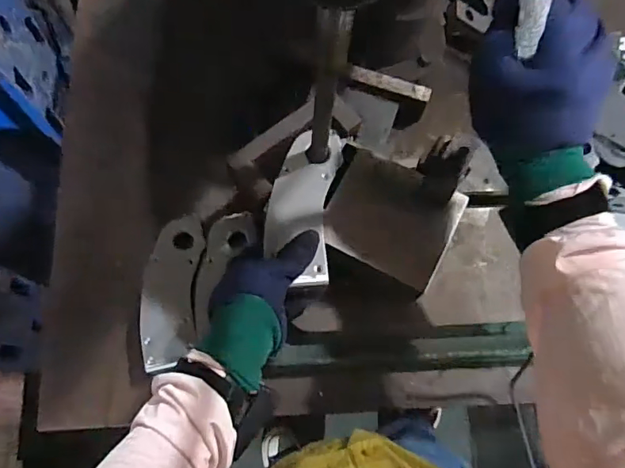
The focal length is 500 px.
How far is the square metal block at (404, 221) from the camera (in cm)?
51.3
